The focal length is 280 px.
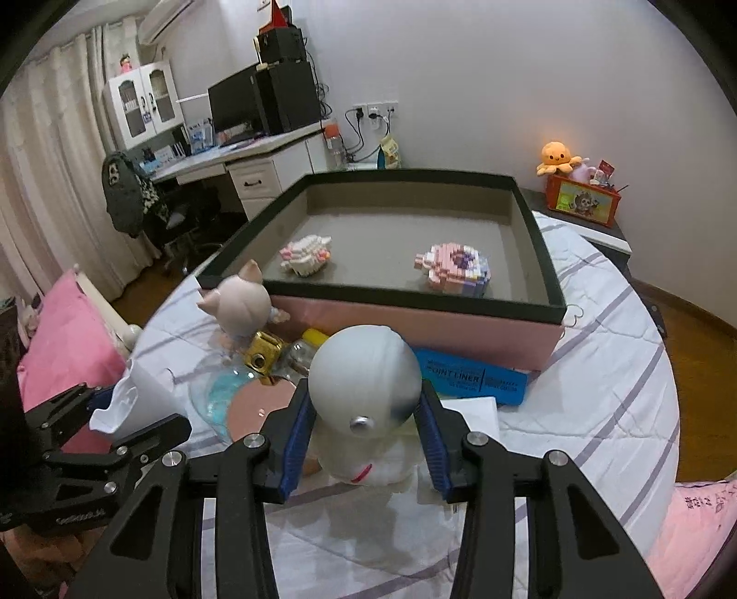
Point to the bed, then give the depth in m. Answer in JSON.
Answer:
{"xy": [599, 369], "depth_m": 0.155}

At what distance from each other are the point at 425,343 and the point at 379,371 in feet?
0.340

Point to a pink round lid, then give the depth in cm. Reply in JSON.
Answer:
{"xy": [258, 406], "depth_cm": 13.1}

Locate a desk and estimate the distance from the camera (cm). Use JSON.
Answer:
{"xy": [240, 157], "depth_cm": 104.8}

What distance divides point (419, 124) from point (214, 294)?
1.355 m

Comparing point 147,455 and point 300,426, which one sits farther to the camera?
point 147,455

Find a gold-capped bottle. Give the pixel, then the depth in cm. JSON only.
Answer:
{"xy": [265, 355], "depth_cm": 13.9}

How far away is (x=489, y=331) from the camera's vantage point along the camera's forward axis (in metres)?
0.159

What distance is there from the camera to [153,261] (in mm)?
2003

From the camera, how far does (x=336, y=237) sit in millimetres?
318

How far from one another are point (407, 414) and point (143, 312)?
6.828 feet

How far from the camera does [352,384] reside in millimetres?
84

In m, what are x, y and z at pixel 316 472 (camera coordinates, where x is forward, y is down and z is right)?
(0.144, 0.090, -0.027)

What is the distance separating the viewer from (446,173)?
11.94 inches

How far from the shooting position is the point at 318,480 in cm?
14.2

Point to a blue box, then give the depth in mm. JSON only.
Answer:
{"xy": [475, 378], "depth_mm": 163}

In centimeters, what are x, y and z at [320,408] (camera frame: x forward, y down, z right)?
(8.7, 2.9, -1.3)

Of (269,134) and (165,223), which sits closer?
(269,134)

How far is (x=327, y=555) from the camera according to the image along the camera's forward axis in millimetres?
109

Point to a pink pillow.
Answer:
[69, 341]

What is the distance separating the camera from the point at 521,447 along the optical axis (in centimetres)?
13.6

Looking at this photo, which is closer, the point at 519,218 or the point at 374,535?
the point at 374,535

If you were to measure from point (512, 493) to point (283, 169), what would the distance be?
127.6 centimetres
